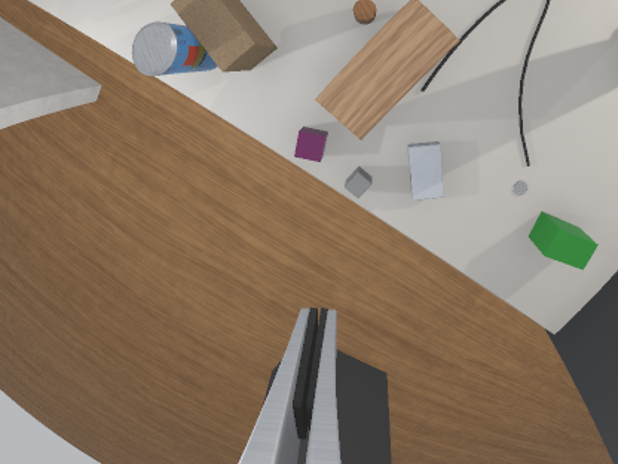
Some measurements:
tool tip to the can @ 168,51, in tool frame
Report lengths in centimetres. 16.3cm to the left, 9.9cm up, 22.1cm forward
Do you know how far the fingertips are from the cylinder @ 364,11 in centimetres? 34.4cm
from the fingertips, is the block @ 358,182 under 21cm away No
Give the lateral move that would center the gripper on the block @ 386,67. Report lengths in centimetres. 3.6cm to the right
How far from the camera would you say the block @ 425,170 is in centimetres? 42.5cm
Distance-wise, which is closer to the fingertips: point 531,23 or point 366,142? Point 366,142
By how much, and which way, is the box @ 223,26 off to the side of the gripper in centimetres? 12.2cm to the left
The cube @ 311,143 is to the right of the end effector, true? No
